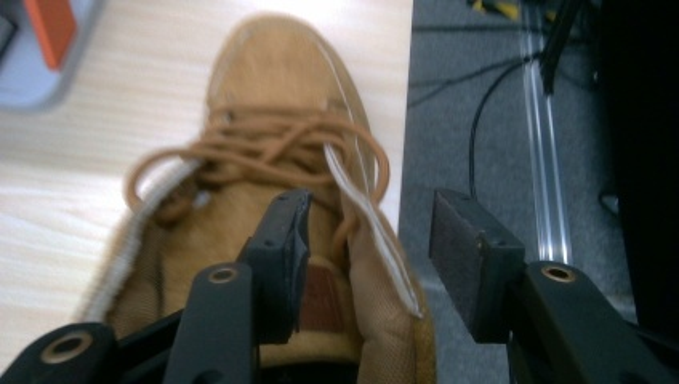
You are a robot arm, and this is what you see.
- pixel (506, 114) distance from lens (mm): 1078
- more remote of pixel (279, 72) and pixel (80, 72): pixel (80, 72)
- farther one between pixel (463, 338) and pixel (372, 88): pixel (463, 338)
